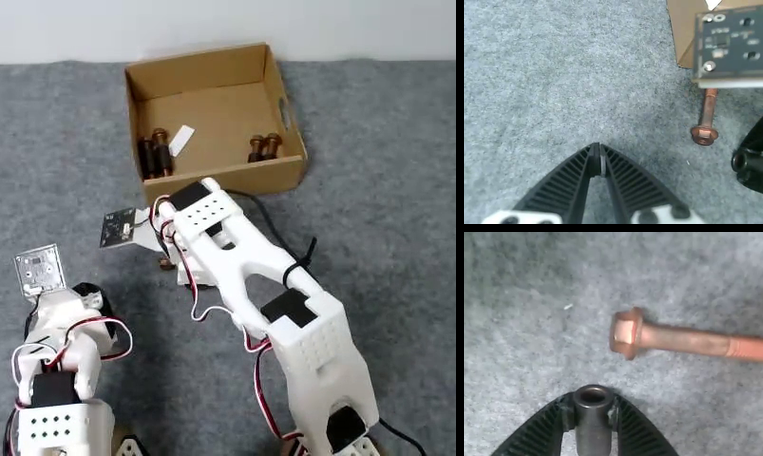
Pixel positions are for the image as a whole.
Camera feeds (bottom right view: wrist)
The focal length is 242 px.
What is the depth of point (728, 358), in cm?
10.7
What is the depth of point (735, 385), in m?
0.113
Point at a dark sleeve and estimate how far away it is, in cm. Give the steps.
Location: (592, 434)
Edges: (575, 423), (612, 423)
Apparent size = 612 - 575 = 37 px
Actual size ~ 1.8 cm
Distance from the camera = focal length * actual size / apparent size = 242 * 1.8 / 37 = 11.8 cm
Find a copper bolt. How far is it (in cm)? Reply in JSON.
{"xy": [677, 339], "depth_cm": 9.5}
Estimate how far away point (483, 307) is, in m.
0.103
